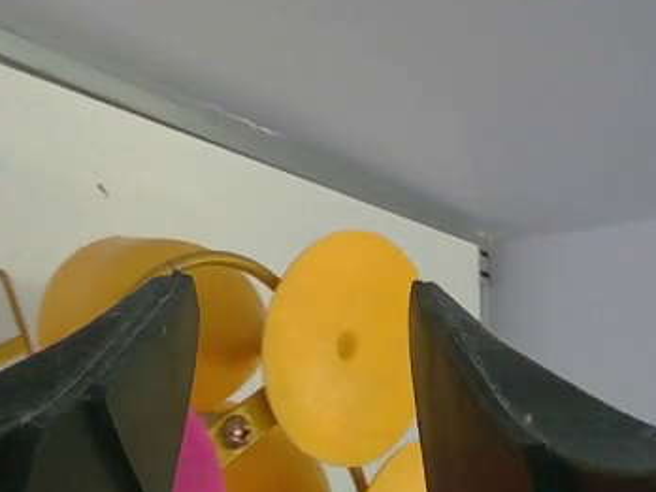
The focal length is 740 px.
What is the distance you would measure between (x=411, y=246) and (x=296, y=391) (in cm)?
66.5

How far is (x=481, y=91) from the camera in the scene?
2.001 feet

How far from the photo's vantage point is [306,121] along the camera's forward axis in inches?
27.29

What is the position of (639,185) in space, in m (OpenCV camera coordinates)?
(0.346, -0.067, 0.815)

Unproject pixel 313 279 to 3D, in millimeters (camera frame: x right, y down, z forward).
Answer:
(-4, 10, 232)

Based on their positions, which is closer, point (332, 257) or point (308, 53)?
point (332, 257)

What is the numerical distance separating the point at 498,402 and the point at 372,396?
0.17m

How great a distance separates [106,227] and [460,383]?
1.686 ft

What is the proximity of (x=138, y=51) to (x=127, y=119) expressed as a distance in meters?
0.06

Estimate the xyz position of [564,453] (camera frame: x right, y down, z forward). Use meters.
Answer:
(0.020, 0.017, 0.063)

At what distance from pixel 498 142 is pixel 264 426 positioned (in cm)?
54.8

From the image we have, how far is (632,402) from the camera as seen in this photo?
904 mm

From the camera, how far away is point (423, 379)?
0.12 metres

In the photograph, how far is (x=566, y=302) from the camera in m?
0.98

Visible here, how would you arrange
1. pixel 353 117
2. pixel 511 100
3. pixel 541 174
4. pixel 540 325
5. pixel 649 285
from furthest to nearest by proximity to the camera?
pixel 540 325 → pixel 649 285 → pixel 541 174 → pixel 353 117 → pixel 511 100

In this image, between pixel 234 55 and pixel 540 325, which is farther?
pixel 540 325

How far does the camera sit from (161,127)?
621 mm

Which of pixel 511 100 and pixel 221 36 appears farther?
pixel 511 100

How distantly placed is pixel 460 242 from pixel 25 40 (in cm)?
60.3

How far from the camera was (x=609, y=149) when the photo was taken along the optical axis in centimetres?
72.1

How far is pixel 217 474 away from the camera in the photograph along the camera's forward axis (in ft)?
0.68

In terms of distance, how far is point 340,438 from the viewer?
0.778ft

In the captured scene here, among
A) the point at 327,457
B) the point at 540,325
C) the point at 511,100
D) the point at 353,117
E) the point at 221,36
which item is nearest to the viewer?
the point at 327,457
